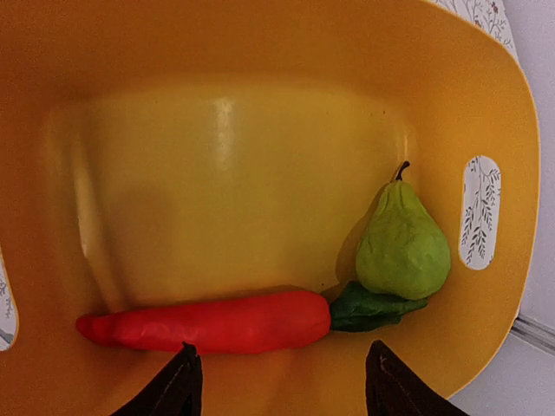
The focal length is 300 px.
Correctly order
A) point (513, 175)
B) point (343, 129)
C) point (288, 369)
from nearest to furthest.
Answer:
point (513, 175) → point (288, 369) → point (343, 129)

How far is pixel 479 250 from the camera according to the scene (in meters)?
0.177

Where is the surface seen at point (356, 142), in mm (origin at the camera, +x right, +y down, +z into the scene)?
(60, -49, 218)

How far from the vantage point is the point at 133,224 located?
17.7cm

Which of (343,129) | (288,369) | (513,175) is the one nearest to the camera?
(513,175)

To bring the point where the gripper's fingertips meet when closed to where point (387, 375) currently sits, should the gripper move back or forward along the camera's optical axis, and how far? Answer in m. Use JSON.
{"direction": "back", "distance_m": 0.023}

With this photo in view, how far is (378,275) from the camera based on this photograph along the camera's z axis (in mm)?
186

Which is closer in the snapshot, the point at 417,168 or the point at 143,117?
the point at 143,117

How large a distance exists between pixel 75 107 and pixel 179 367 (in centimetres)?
16.4

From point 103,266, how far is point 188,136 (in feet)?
0.345

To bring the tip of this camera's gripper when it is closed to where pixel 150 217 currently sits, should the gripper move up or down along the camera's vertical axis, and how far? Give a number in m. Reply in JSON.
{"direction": "up", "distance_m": 0.045}

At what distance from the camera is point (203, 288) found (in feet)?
0.644

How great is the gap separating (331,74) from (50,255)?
216 millimetres

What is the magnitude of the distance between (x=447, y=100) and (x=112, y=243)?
247 millimetres

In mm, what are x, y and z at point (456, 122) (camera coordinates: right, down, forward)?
(125, -59, 176)

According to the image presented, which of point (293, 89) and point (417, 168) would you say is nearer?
point (293, 89)

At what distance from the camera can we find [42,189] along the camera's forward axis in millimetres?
139

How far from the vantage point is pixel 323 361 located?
0.190 m

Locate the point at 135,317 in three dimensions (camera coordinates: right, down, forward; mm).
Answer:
(-92, 72, 167)

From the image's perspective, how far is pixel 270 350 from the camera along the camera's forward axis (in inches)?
7.13

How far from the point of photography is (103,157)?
16.5 centimetres

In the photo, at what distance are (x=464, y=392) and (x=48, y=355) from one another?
1.699 ft

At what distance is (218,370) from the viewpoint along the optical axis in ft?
0.587

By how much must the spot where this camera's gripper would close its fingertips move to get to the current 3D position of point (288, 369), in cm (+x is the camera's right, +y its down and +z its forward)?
(0.5, 6.1, 9.0)

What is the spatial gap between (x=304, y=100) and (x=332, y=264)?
0.125 metres

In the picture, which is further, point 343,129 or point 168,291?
point 343,129

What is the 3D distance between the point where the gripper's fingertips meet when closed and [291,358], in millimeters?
116
